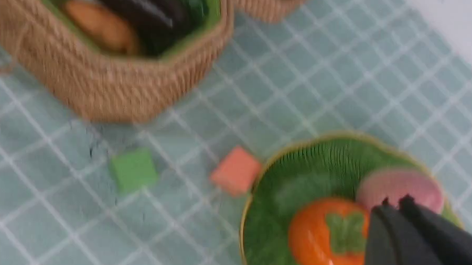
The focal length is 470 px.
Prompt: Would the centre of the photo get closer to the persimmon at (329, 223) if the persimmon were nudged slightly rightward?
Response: No

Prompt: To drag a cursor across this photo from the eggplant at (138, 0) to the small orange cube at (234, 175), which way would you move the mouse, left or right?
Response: Right

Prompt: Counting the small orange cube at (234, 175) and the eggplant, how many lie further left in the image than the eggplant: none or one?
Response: None

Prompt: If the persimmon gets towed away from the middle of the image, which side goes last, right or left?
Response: Left

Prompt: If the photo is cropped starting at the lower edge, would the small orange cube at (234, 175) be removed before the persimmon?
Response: No

